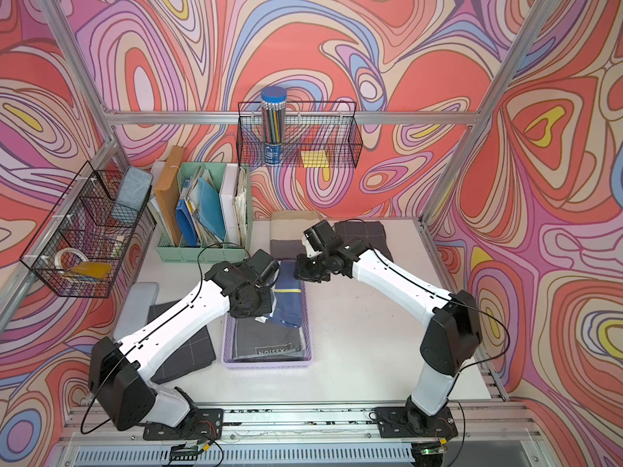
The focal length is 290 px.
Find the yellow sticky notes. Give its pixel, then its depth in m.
(319, 159), 0.929 m
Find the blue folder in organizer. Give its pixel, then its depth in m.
(183, 216), 0.970 m
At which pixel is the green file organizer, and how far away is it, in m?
(214, 200), 0.954 m
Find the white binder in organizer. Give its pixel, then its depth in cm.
(227, 194), 93.2 cm
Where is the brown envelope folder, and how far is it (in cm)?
(168, 187), 84.6 cm
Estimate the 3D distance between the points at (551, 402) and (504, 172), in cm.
61.5
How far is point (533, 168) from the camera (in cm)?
73.5
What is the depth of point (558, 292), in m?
0.681
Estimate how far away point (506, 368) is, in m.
0.840
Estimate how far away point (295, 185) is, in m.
1.142
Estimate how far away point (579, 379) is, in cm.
63.3
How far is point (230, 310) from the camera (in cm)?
53.3
